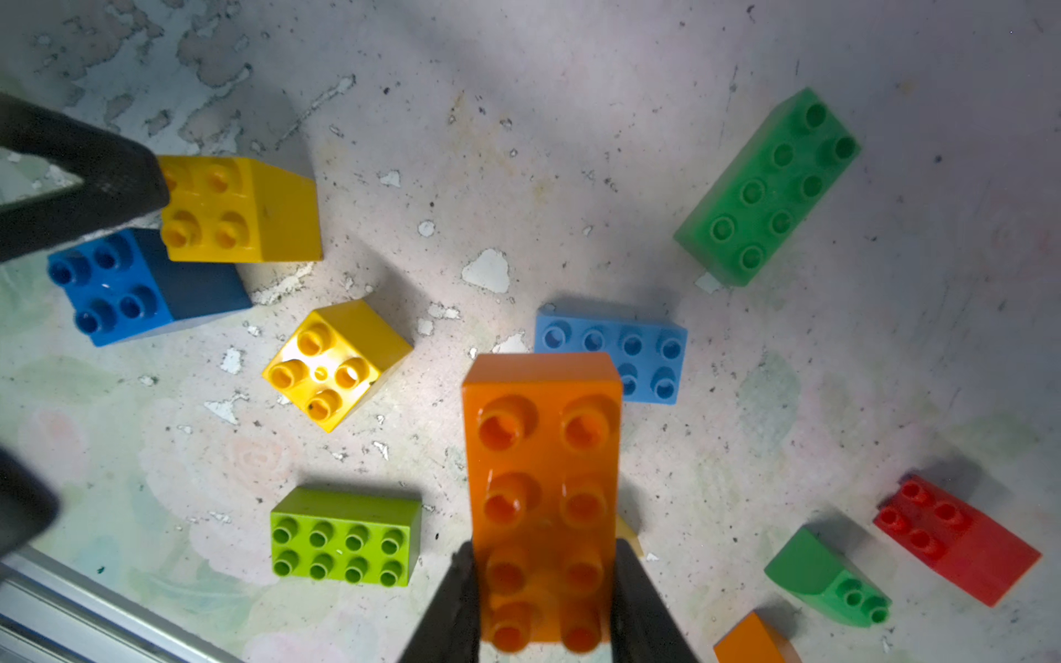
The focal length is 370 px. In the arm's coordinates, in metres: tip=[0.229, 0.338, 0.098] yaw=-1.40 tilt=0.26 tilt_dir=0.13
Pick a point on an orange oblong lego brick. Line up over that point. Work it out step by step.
Orange oblong lego brick: at (543, 404)
Spot straight below the gripper: (538, 556)
Gap right in the image ≈ 0.000 m
Gap up in the image ≈ 0.044 m
Image right, in the arm's axes = (cos(yaw), sin(yaw)) = (cos(-1.40), sin(-1.40)) = (0.170, -0.985)
Image up, in the arm's axes = (-sin(yaw), cos(yaw)) = (0.985, 0.170)
Move = gap right × image right + gap up × image up = 0.000 × (0.170, -0.985) + 0.044 × (0.985, 0.170) = (0.043, 0.007) m
Goal = tip + move = (0.229, 0.338) + (0.043, 0.007) = (0.272, 0.345) m
Distance to move = √(0.043² + 0.007²) = 0.044 m
Lined up already (within 0.02 m)? 0.044 ≥ 0.02, so no
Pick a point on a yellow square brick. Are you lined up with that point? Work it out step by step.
Yellow square brick: at (337, 360)
Spot straight below the gripper: (538, 556)
Gap right in the image ≈ -0.072 m
Gap up in the image ≈ 0.036 m
Image right, in the arm's axes = (cos(yaw), sin(yaw)) = (cos(-1.40), sin(-1.40)) = (0.170, -0.985)
Image up, in the arm's axes = (-sin(yaw), cos(yaw)) = (0.985, 0.170)
Move = gap right × image right + gap up × image up = -0.072 × (0.170, -0.985) + 0.036 × (0.985, 0.170) = (0.023, 0.077) m
Goal = tip + move = (0.229, 0.338) + (0.023, 0.077) = (0.252, 0.415) m
Distance to move = √(0.023² + 0.077²) = 0.080 m
Lined up (within 0.02 m)? 0.080 ≥ 0.02, so no
